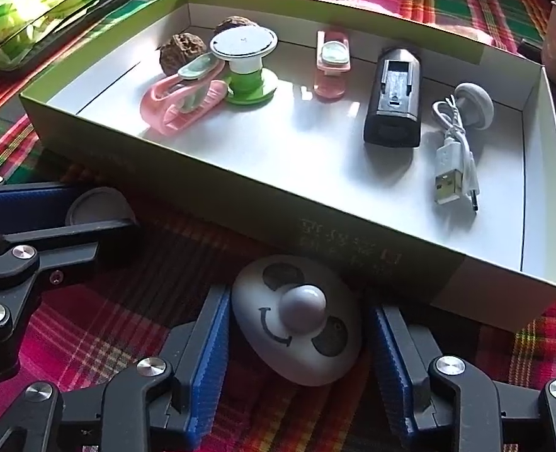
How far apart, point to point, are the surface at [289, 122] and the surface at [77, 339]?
~13.8 cm
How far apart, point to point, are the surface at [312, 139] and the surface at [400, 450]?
~13.8 cm
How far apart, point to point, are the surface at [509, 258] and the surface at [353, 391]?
~8.3 cm
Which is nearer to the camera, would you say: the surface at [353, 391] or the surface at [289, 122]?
The surface at [353, 391] sits closer.
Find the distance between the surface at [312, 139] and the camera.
Close to 18.0 cm.
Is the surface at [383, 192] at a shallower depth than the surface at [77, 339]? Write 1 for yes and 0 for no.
0
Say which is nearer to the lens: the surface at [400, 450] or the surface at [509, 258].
The surface at [400, 450] sits closer.
